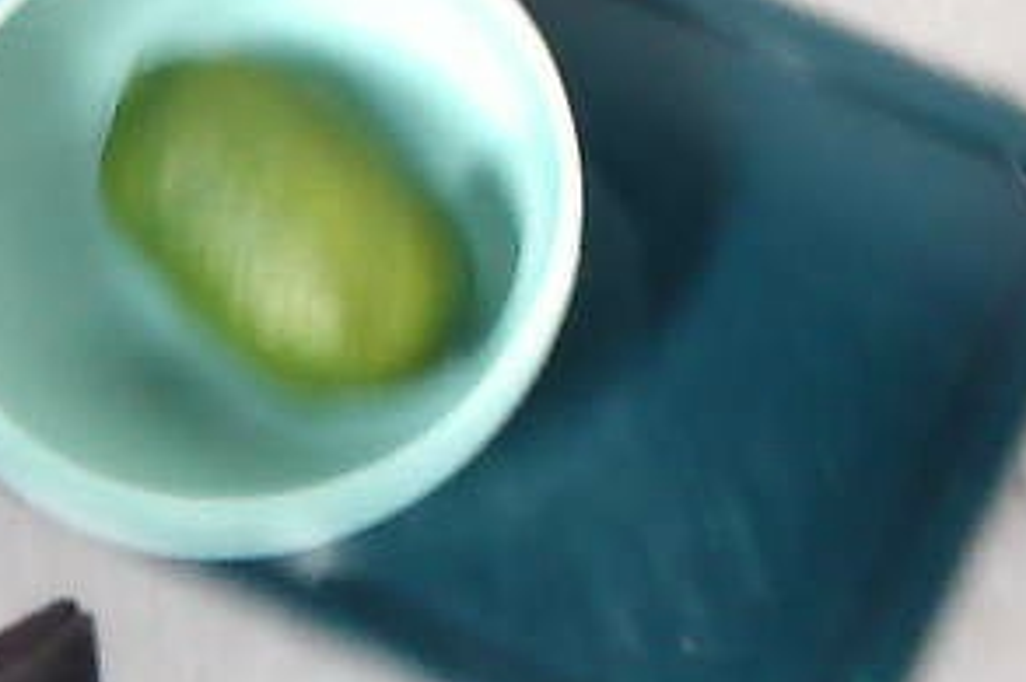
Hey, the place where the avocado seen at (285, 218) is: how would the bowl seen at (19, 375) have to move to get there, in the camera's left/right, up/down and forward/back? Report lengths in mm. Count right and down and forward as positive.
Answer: (+48, -28, -3)
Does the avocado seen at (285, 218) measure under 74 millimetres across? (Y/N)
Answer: Y.
